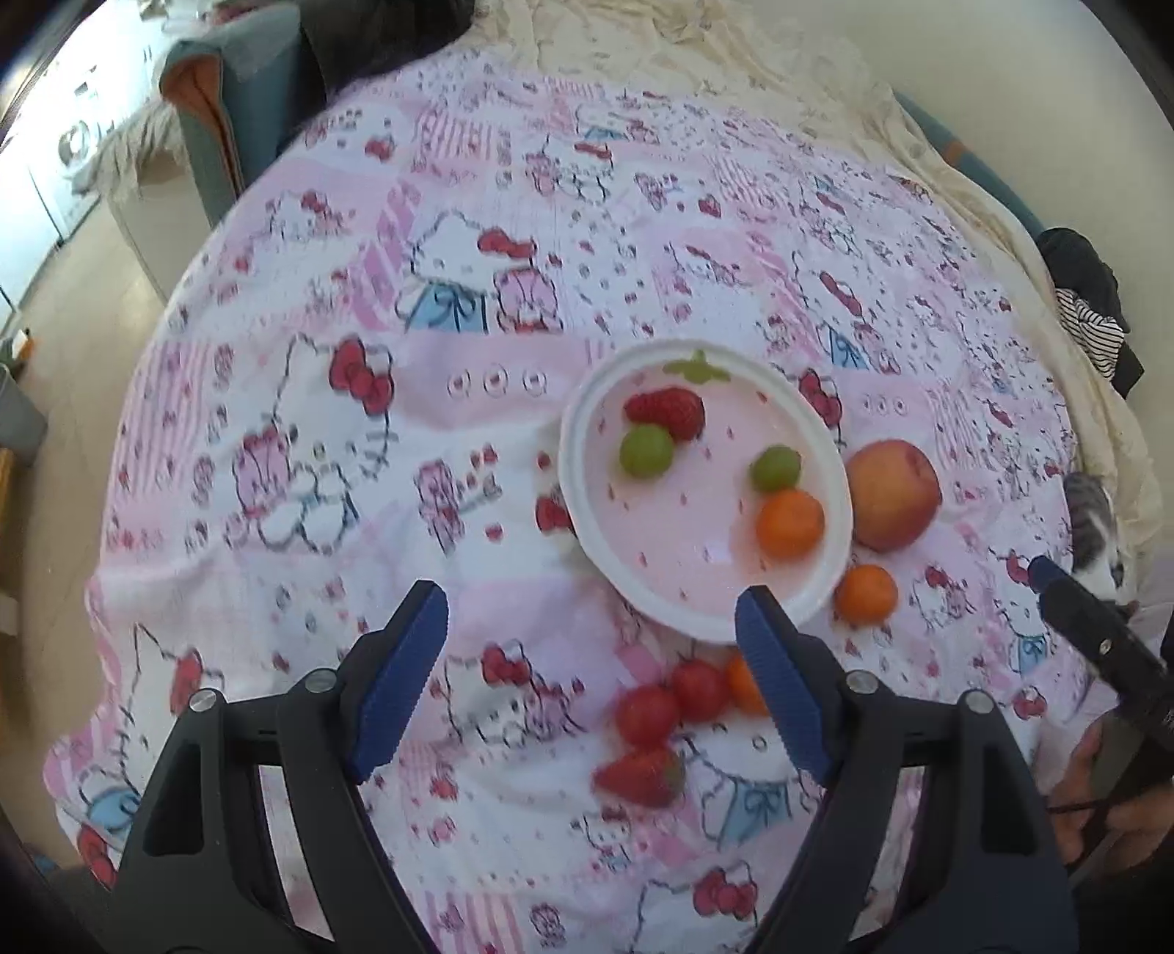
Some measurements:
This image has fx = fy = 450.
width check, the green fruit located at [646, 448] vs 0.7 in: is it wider yes
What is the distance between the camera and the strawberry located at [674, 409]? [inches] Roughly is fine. 10 in
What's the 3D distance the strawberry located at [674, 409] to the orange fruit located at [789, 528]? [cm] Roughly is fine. 10 cm
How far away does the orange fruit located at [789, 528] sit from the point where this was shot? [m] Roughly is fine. 0.25 m
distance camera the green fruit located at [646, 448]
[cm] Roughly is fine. 25 cm
